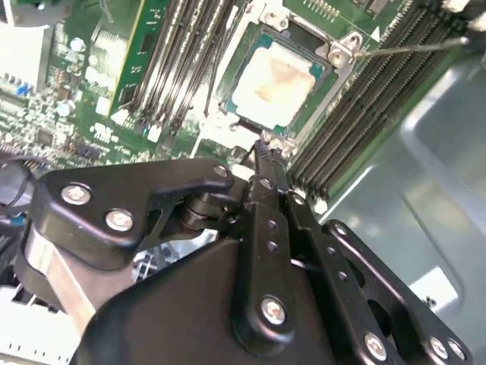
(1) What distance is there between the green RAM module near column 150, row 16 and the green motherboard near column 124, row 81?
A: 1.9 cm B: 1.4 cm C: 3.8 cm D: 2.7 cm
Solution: C: 3.8 cm
